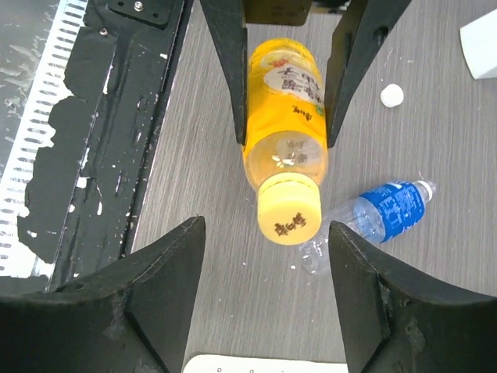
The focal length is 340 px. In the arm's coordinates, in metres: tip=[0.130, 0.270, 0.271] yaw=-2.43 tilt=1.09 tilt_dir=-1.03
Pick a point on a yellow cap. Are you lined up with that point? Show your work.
Yellow cap: at (290, 207)
Spot straight below the gripper: (261, 227)
Gap right in the picture ≈ 0.011 m
Gap up in the picture ≈ 0.008 m
Picture right, in the arm's axes = (cos(yaw), sin(yaw)) = (cos(-2.43), sin(-2.43)) = (-0.757, -0.653)
Picture up, in the arm's axes = (-sin(yaw), cos(yaw)) = (0.653, -0.757)
Move = gap right × picture right + gap up × picture up = 0.011 × (-0.757, -0.653) + 0.008 × (0.653, -0.757) = (-0.003, -0.013) m
New position = tip + move = (0.130, 0.270) + (-0.003, -0.013) = (0.127, 0.257) m
Length of the move = √((-0.003)² + (-0.013)²) = 0.013 m
Lined up (within 0.02 m)? 0.013 < 0.02, so yes
